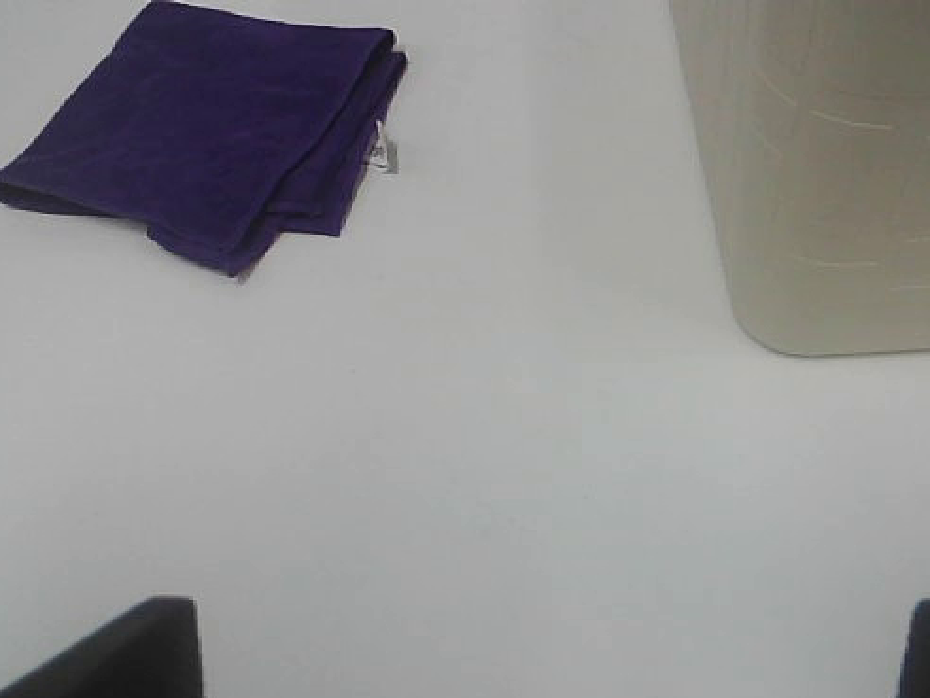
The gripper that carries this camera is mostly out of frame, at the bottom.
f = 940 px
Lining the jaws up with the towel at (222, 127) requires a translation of 6.2 in to the left and 1.6 in up.
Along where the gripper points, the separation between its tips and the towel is 15.8 in.
